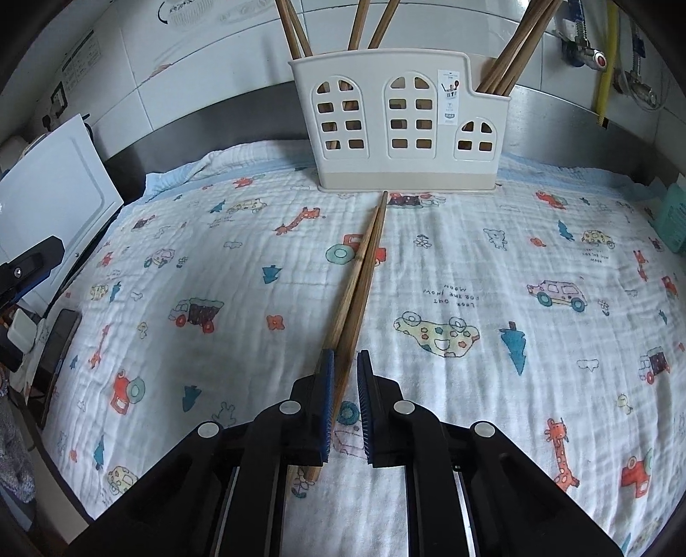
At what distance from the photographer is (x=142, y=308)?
0.630 feet

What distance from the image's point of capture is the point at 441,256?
0.592 ft

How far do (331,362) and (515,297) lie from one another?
12.9cm

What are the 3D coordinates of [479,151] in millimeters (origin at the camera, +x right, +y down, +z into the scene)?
(128, -131, 196)

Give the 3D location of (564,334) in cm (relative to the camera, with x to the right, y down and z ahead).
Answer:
(14.6, 2.8, 12.6)

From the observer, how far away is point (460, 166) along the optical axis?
0.211 m

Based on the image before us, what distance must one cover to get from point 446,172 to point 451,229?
6.6 centimetres

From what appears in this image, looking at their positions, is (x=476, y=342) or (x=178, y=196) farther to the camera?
(x=178, y=196)

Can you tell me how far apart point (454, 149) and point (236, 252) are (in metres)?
0.216

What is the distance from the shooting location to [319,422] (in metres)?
0.074

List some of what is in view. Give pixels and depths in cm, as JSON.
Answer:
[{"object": "holder", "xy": [399, 129], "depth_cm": 19.2}]

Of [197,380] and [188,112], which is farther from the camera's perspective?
[188,112]

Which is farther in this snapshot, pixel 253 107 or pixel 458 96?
pixel 253 107

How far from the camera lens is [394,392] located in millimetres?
89

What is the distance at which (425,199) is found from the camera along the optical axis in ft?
0.742

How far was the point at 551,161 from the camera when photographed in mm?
271

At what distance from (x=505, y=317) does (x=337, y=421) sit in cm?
11.7

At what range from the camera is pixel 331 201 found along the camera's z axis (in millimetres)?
244
